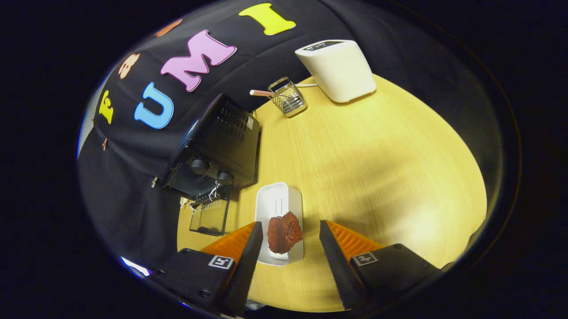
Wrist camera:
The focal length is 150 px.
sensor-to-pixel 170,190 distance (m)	0.368
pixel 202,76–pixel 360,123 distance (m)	0.730
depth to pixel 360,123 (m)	0.255
